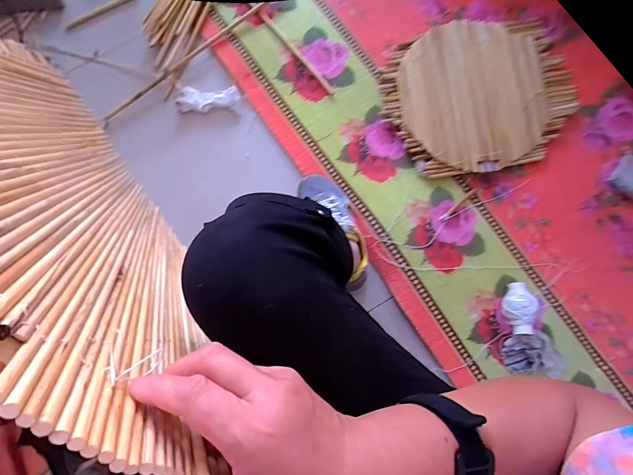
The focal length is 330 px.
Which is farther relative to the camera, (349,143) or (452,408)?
(349,143)

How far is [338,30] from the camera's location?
75.6 cm

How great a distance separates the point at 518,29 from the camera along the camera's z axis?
75.3 cm

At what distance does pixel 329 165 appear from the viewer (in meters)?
0.720

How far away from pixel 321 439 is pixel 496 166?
691mm

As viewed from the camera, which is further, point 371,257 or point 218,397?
point 371,257

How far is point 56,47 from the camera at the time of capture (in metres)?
0.757

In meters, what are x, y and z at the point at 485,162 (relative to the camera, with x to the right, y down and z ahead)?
(0.356, -0.159, 0.703)

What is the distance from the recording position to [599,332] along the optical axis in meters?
0.704

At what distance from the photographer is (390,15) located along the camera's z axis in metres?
0.755

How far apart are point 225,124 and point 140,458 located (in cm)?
69.6

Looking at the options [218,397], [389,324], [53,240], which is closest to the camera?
[218,397]

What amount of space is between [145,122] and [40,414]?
74.0 cm

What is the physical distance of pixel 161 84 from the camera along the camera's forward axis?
29.29 inches

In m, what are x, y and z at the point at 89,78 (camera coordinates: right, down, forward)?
(-0.507, -0.355, 0.749)

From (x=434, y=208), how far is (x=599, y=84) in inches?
18.90

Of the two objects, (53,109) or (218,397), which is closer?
(218,397)

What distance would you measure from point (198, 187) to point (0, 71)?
410 millimetres

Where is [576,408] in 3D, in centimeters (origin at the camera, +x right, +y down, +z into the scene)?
(20.2, 13.2, 25.9)

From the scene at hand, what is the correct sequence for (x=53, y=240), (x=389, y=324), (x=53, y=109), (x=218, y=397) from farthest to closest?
(x=389, y=324) → (x=53, y=109) → (x=53, y=240) → (x=218, y=397)

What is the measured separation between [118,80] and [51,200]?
0.628 metres

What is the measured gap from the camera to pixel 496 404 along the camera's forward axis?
0.832ft

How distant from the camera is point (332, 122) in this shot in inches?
28.96
